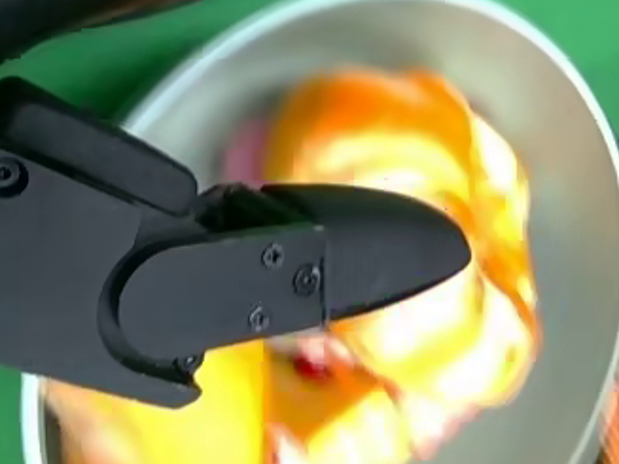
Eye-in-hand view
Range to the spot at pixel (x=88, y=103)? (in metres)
About 0.253 m.

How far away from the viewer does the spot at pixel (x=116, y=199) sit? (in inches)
I'd say 4.3 in.

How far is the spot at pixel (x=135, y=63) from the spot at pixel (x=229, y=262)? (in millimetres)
About 157 mm, straight-line.

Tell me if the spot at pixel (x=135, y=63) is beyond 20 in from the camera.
No.

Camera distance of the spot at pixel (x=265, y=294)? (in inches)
About 5.1 in.

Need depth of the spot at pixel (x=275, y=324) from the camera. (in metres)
Roughly 0.132 m.

